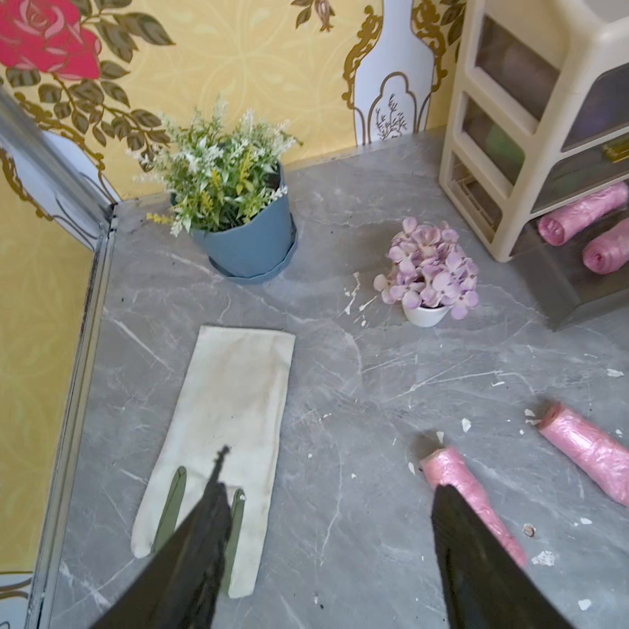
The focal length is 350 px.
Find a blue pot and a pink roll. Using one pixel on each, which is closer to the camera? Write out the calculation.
Blue pot: pixel (247, 252), depth ≈ 41.6 cm
Pink roll: pixel (628, 479), depth ≈ 30.4 cm
Comparison: 30.4 < 41.6
Answer: pink roll
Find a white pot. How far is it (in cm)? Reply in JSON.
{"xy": [425, 317], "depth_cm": 40.1}
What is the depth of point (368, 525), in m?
0.343
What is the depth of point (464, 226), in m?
0.484
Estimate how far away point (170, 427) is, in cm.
40.6
